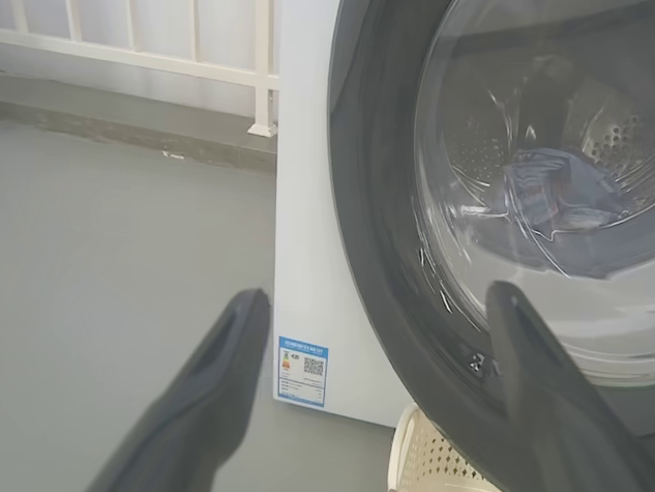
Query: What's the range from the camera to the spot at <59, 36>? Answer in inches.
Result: 58.4 in
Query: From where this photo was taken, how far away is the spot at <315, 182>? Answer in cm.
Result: 54.2 cm
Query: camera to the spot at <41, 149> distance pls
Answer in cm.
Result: 149.8 cm
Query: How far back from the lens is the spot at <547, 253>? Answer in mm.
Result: 528 mm
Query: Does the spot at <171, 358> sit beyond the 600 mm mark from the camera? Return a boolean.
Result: true
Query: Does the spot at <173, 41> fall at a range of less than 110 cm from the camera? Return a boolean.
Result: false
